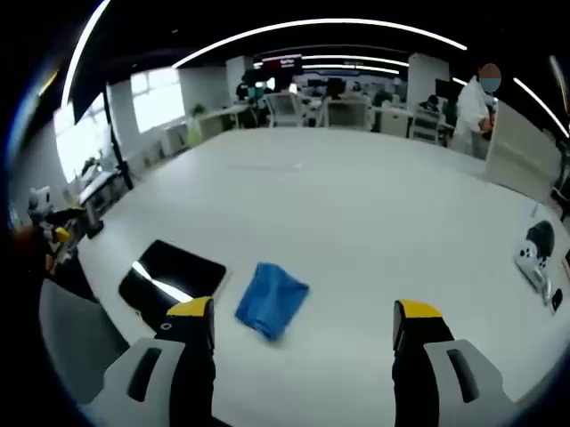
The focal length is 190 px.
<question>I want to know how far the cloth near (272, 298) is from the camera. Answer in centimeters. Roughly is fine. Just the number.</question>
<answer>21</answer>
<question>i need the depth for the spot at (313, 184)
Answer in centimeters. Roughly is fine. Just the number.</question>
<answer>48</answer>
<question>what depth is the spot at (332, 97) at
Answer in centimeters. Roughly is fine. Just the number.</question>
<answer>160</answer>
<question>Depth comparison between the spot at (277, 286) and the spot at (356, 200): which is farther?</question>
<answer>spot at (356, 200)</answer>
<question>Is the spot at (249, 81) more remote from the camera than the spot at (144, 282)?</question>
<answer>Yes.</answer>
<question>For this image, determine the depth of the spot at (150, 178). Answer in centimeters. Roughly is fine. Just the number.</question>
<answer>69</answer>
